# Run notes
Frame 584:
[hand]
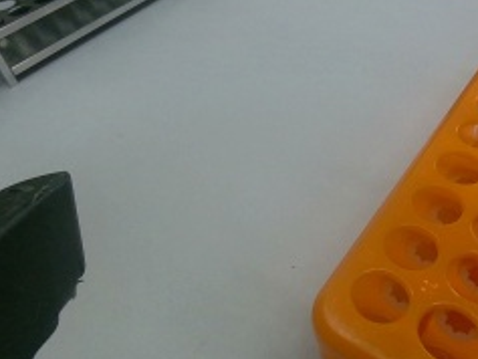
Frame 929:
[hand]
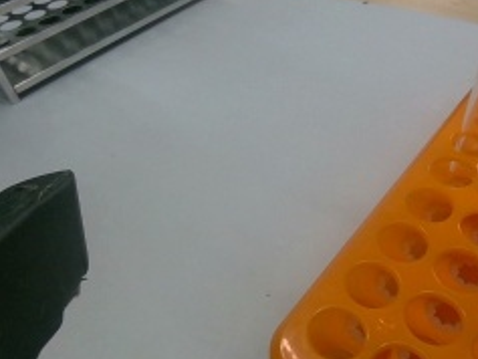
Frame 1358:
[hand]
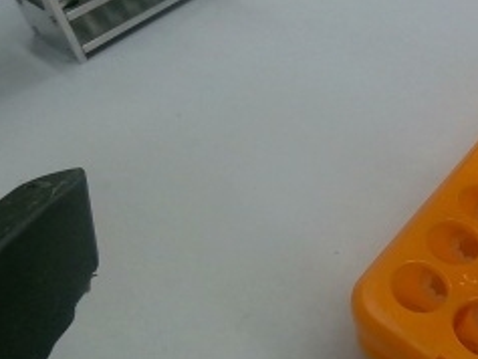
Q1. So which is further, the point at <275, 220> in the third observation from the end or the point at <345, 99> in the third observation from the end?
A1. Of the point at <275, 220> in the third observation from the end and the point at <345, 99> in the third observation from the end, the camera is farther from the point at <345, 99> in the third observation from the end.

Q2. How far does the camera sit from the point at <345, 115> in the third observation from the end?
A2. The z-distance from the camera to the point at <345, 115> in the third observation from the end is 27.9 centimetres.

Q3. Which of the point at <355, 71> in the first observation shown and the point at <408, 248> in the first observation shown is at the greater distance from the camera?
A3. Of the point at <355, 71> in the first observation shown and the point at <408, 248> in the first observation shown, the camera is farther from the point at <355, 71> in the first observation shown.

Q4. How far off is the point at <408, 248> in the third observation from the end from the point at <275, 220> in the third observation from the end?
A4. Between the point at <275, 220> in the third observation from the end and the point at <408, 248> in the third observation from the end, the distance is 8.7 centimetres.

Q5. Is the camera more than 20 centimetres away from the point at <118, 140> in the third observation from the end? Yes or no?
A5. Yes

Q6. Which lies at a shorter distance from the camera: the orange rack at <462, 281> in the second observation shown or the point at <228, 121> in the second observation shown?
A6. Between the orange rack at <462, 281> in the second observation shown and the point at <228, 121> in the second observation shown, the one that comes first in depth is the orange rack at <462, 281> in the second observation shown.

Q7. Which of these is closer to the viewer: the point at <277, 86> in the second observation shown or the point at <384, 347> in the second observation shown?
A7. Of the point at <277, 86> in the second observation shown and the point at <384, 347> in the second observation shown, nearest the camera position is the point at <384, 347> in the second observation shown.

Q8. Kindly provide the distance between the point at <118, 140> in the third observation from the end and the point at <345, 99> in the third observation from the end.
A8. Going straight from the point at <118, 140> in the third observation from the end to the point at <345, 99> in the third observation from the end covers 15.4 centimetres.

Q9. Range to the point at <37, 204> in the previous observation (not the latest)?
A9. The distance between the lens and the point at <37, 204> in the previous observation (not the latest) is 7.4 centimetres.

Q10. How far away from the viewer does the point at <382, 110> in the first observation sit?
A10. In camera coordinates, the point at <382, 110> in the first observation has a depth of 27.8 centimetres.

